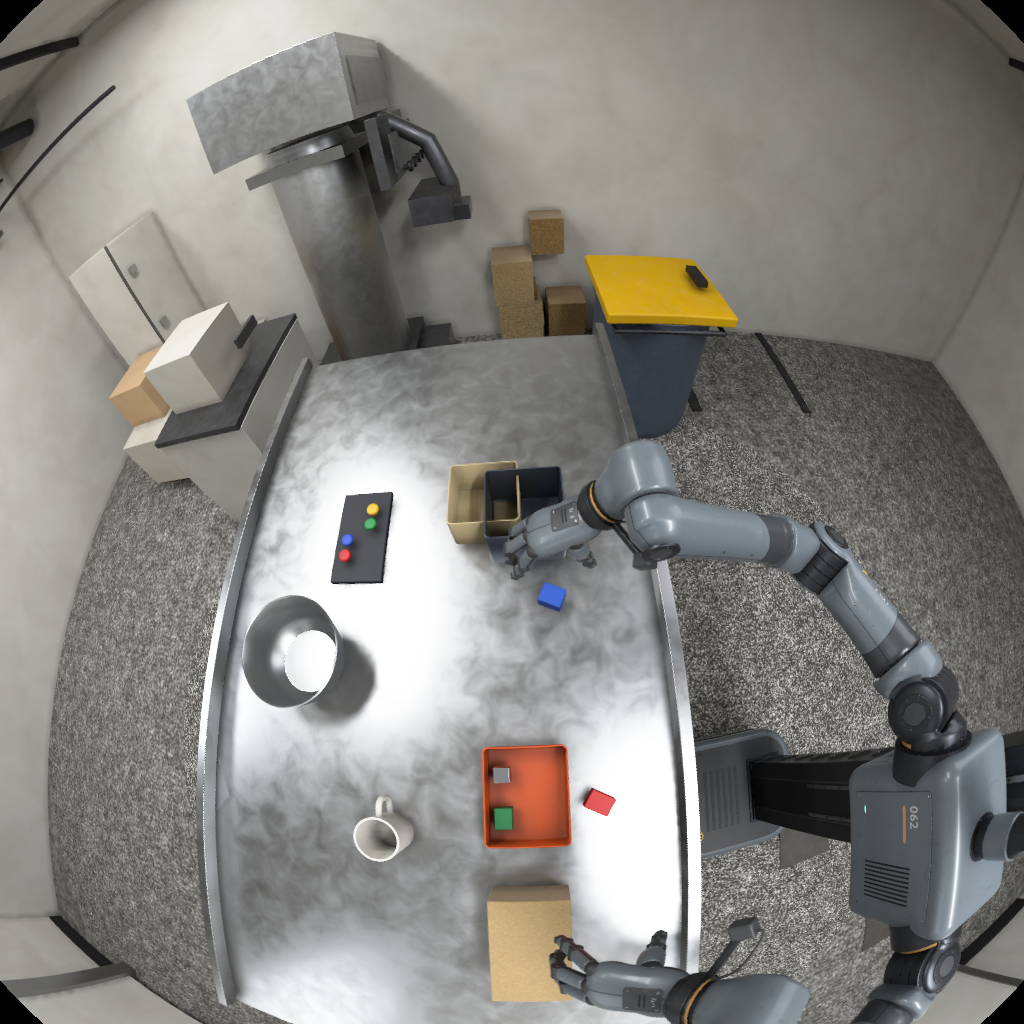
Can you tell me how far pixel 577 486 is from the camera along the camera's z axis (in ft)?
3.006

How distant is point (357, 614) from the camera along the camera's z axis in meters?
0.799

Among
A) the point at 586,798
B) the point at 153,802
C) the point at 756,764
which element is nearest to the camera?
the point at 586,798

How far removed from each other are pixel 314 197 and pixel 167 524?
2.124 meters

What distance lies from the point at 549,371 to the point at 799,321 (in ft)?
8.549

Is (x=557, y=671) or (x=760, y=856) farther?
(x=760, y=856)

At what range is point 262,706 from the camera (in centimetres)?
70.1

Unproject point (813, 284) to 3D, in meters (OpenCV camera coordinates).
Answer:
(2.110, -1.592, 2.087)

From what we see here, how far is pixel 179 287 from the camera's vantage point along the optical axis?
1837 millimetres

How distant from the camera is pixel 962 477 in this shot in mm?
1768

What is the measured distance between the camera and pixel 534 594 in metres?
0.797

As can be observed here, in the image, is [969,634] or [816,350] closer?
[969,634]

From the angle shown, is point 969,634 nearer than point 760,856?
No

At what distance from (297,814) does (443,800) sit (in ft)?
1.003

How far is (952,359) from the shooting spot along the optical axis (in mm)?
2131

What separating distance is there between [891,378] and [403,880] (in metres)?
4.103

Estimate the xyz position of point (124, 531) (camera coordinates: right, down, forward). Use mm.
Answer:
(-2760, 139, 2074)

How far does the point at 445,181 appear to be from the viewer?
4.851 feet

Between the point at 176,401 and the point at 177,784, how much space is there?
72.26 inches

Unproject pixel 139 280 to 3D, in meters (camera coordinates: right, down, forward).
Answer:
(-2.180, -1.355, 1.479)

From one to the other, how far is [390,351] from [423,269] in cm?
56.1

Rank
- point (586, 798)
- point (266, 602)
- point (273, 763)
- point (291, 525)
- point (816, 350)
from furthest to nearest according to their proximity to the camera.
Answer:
1. point (816, 350)
2. point (291, 525)
3. point (266, 602)
4. point (273, 763)
5. point (586, 798)

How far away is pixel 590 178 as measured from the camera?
169.8cm
